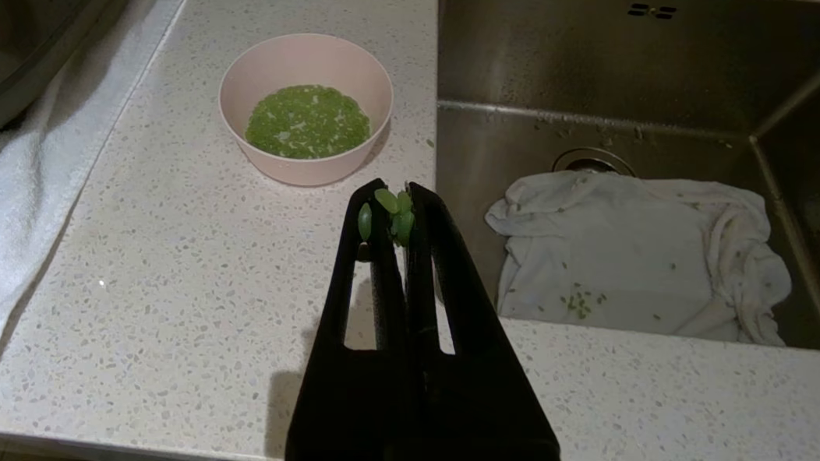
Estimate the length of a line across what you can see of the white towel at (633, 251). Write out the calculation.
Physical span ≈ 34.0 cm
Endpoints: (508, 238), (786, 268)
Span in pixels = sqrt((786 - 508)^2 + (268 - 238)^2) = 280 px
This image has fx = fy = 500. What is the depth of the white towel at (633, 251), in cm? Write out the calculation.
Depth = focal length * physical span / span in pixels = 500 * 34.0 / 280 = 60.7 cm
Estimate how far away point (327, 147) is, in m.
0.38
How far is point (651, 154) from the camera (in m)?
0.66
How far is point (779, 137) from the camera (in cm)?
64.6
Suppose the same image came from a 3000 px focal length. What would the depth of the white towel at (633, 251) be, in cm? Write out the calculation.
Depth = focal length * physical span / span in pixels = 3000 * 34.0 / 280 = 364.3 cm
